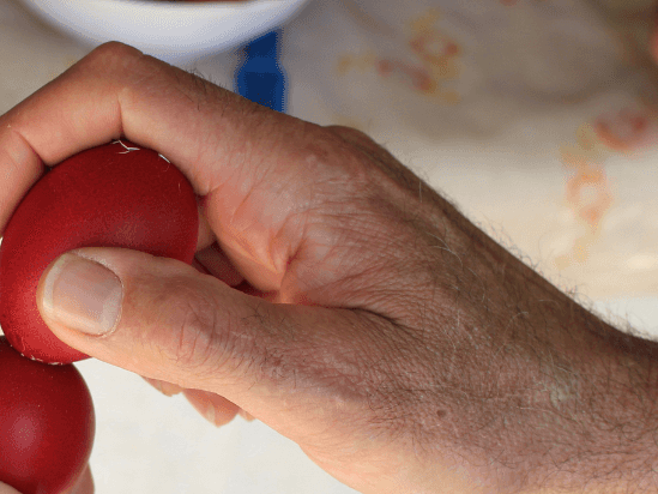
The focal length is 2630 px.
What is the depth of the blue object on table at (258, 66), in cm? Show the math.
Edge pixels: (273, 30), (273, 109)
Physical span: about 2.3 cm
Span in the image = 109 - 30 = 79 px
Depth = focal length * physical span / span in the image = 2630 * 2.3 / 79 = 76.6 cm
